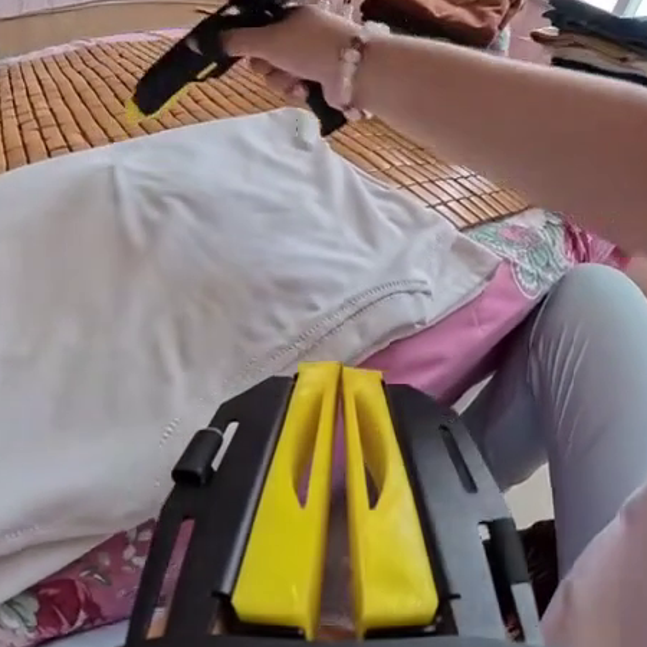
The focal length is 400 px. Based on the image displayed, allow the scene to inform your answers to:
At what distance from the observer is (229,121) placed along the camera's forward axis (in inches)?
17.45

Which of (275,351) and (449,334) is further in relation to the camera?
(449,334)

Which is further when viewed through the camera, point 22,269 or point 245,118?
point 245,118

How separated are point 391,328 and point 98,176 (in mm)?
289

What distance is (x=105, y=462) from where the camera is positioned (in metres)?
0.178

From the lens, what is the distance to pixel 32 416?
182mm

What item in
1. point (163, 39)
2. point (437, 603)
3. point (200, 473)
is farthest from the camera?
point (163, 39)

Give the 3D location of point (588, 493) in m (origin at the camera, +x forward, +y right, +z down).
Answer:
(0.341, 0.278, 0.174)

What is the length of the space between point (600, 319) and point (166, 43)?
3.301ft

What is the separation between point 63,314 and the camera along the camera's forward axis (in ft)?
0.748

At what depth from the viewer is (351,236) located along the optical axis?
0.337m

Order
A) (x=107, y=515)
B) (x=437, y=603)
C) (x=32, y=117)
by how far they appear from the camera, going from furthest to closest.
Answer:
1. (x=32, y=117)
2. (x=107, y=515)
3. (x=437, y=603)

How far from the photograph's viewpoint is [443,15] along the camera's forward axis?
0.579 m

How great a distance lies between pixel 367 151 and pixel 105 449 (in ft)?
1.488

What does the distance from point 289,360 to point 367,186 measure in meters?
0.236

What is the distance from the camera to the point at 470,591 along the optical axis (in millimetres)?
56

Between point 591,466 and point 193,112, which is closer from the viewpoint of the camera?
point 591,466

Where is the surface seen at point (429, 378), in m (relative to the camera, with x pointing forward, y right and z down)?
(0.320, 0.086, 0.045)

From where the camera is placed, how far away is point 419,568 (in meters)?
0.062

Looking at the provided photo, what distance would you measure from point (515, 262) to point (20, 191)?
49.9cm

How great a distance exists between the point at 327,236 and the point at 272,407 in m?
0.248

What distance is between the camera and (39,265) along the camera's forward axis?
9.72 inches

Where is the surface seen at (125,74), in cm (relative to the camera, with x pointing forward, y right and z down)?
(58.8, -34.5, -43.6)
